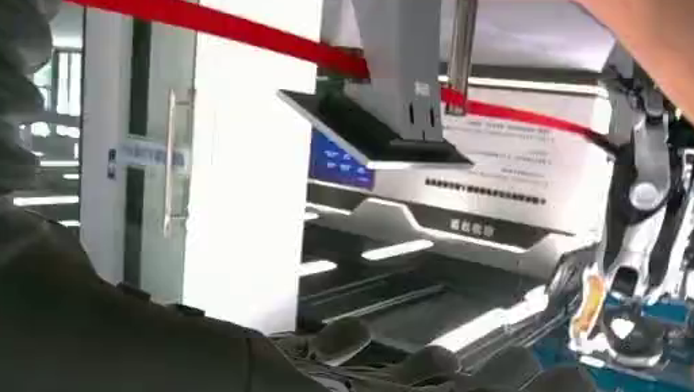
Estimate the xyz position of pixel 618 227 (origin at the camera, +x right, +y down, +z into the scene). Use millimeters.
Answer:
(858, 99, 1748)

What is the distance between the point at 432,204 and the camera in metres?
8.68

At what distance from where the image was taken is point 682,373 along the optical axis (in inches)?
155.20

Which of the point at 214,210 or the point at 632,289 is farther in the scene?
the point at 214,210

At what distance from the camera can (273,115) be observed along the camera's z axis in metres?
3.80

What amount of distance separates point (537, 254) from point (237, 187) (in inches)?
204.38

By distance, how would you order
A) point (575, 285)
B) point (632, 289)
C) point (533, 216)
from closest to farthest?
point (632, 289) < point (575, 285) < point (533, 216)

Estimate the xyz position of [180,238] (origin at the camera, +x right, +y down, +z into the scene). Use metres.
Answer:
(-0.913, 0.241, 3.450)

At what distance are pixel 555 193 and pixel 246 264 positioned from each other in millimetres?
5048

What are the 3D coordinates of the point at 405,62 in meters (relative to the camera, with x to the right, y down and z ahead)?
(0.139, -0.312, 1.379)

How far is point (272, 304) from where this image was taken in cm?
405.4

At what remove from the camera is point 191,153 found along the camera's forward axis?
335.8 centimetres

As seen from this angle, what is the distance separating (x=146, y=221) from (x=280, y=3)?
1.54 m

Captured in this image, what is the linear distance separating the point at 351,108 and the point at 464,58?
25.85 inches

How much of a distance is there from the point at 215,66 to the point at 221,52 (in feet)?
0.29

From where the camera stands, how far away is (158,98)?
3552 millimetres

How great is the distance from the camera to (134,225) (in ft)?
12.43

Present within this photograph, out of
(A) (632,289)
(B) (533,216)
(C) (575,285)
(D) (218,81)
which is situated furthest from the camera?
(B) (533,216)

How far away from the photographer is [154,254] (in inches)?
143.40

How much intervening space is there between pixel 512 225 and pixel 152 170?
18.132ft

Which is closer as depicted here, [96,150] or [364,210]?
[96,150]

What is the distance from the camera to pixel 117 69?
12.624 ft

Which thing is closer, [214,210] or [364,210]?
[214,210]
